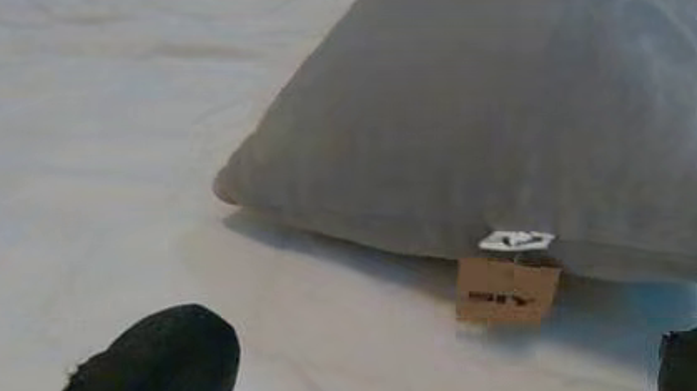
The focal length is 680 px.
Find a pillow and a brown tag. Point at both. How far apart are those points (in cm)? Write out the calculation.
Pillow: at (526, 75), depth ≈ 27.7 cm
Brown tag: at (501, 292), depth ≈ 30.9 cm
Gap in the image plane ≈ 8.9 cm
Depth gap = 30.9 − 27.7 = 3.2 cm
Distance = √(gap in the image plane² + depth gap²) = √(8.9² + 3.2²) = 9.5 cm
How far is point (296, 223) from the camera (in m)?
0.367
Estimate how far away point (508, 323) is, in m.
0.328
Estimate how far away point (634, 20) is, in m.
0.263
